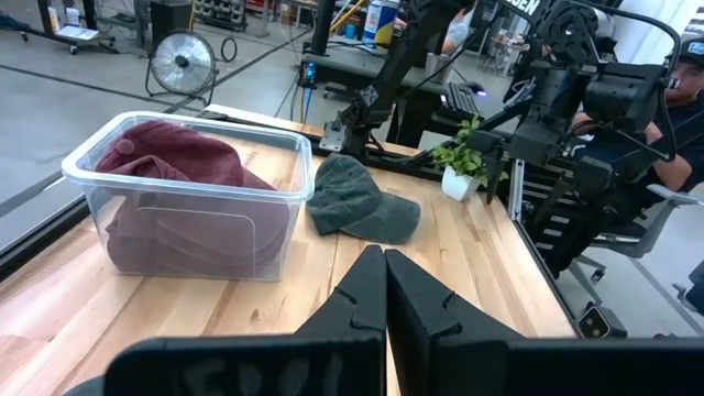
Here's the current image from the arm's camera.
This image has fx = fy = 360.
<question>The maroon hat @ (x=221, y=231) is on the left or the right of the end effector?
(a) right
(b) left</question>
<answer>b</answer>
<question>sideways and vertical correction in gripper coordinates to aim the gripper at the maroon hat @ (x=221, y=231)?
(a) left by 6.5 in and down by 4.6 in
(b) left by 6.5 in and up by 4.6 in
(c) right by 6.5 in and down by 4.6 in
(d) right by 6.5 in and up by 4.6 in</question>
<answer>a</answer>
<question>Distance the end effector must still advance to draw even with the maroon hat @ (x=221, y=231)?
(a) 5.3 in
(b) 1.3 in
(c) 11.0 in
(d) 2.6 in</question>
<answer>c</answer>
